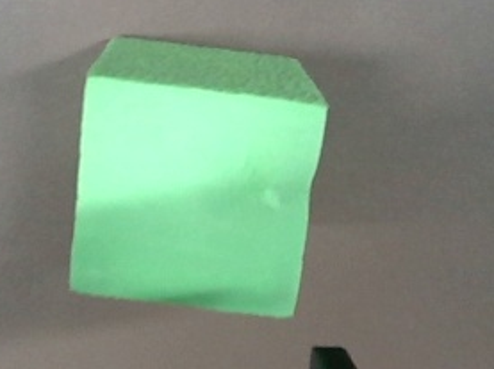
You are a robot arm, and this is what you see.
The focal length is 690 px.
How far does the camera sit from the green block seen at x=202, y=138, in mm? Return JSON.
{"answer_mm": 173}

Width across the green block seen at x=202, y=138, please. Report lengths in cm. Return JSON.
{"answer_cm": 5.8}

